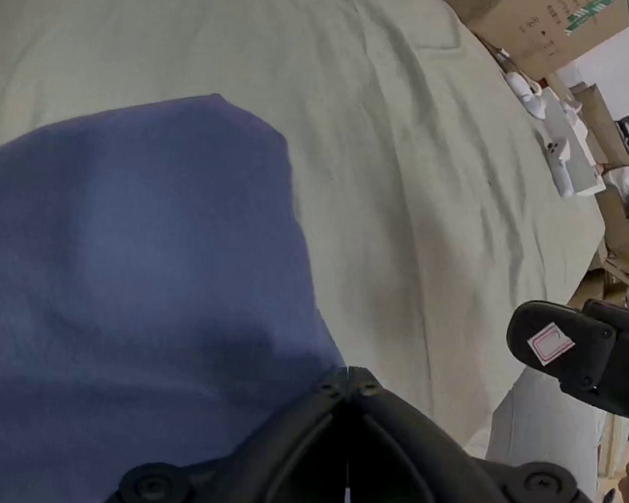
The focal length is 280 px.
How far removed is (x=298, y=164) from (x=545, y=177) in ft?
1.44

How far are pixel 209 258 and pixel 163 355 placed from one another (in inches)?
1.67

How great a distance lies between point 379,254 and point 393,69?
186 millimetres

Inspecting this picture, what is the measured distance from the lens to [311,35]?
0.619ft

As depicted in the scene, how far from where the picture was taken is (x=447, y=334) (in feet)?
0.53

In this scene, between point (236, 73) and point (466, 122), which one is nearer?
point (236, 73)

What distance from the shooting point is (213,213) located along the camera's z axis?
11.7 cm

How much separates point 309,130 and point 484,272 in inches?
6.53

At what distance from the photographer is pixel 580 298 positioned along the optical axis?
0.77 metres

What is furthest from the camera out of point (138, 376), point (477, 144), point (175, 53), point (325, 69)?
point (477, 144)

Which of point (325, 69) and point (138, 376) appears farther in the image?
point (325, 69)

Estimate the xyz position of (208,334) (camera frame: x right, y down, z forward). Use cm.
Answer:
(-4.2, 3.2, 10.4)

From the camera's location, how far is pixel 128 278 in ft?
0.31

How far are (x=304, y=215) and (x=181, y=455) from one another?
0.399ft

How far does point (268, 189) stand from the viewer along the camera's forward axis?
0.13 metres

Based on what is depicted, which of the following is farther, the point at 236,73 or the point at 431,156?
the point at 431,156

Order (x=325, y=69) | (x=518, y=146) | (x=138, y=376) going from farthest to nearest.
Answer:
(x=518, y=146)
(x=325, y=69)
(x=138, y=376)

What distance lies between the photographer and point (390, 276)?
15.3 cm

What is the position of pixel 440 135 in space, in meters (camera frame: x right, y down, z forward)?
(0.108, -0.103, 0.219)

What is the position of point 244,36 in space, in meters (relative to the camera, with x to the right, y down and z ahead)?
(-0.054, -0.151, 0.161)

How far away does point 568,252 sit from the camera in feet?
1.04

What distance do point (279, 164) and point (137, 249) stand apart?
80 mm

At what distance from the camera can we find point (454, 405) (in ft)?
0.49
